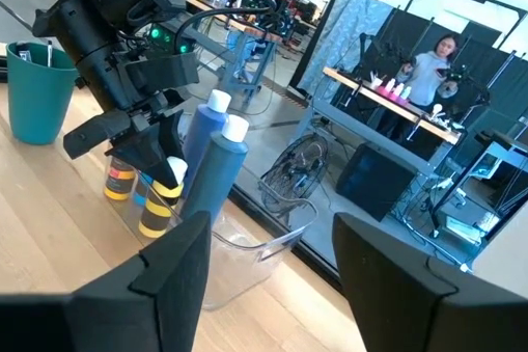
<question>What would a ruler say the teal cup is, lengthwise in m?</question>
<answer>0.136m</answer>
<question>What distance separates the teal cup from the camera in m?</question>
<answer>0.426m</answer>
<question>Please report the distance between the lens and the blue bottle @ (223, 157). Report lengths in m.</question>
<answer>0.387m</answer>
